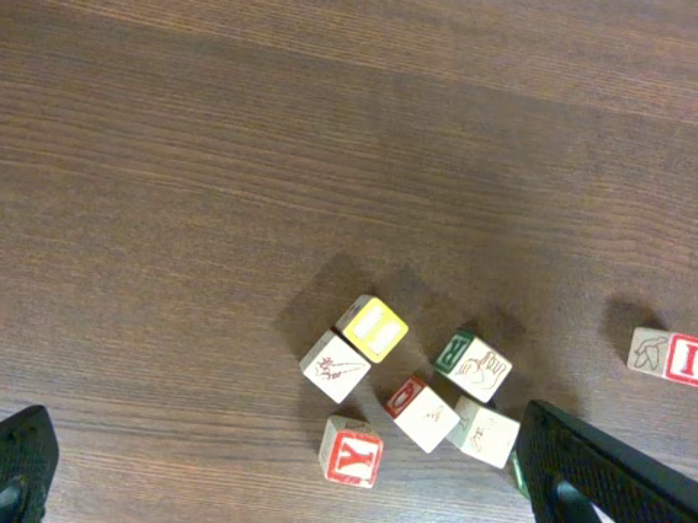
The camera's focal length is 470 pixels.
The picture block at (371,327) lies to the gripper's right.
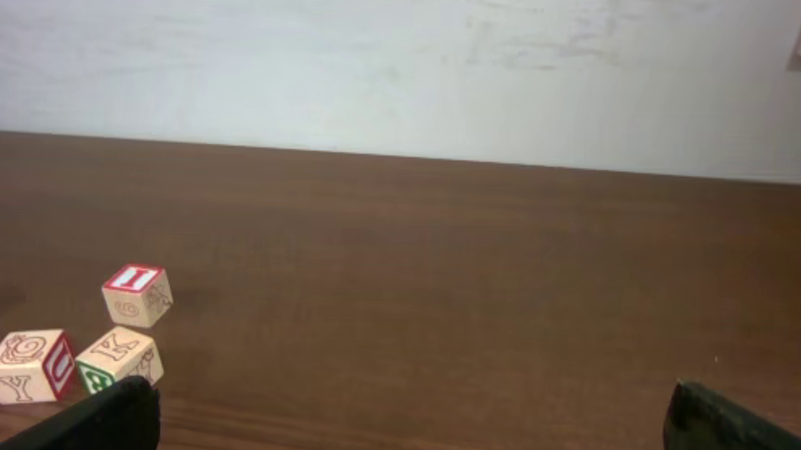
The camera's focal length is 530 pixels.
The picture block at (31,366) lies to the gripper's left.
